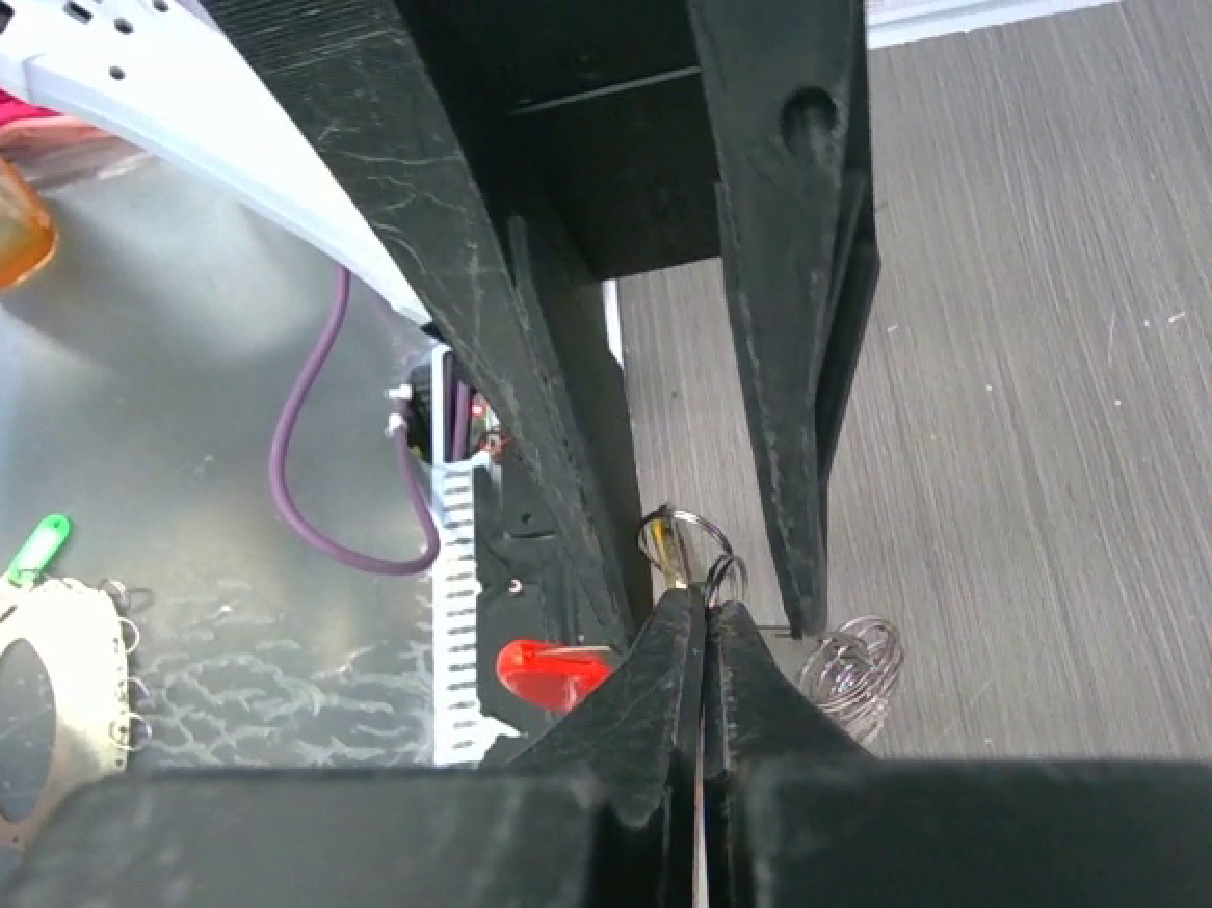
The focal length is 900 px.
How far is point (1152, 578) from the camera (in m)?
0.486
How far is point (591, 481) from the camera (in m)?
0.138
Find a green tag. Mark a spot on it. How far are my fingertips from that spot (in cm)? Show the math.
Where the fingertips would meet: pixel (704, 619), depth ≈ 14.9 cm
Green tag: pixel (50, 530), depth ≈ 58.3 cm
Ahead = object depth - fingertip depth = 58.3 - 14.9 = 43.4 cm
Right of the fingertips ≈ -43.8 cm
Down from the fingertips ≈ -0.4 cm
Straight-line distance = √(ahead² + right² + down²) = √(43.4² + (-43.8)² + (-0.4)²) = 61.7 cm
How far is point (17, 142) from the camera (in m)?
0.672
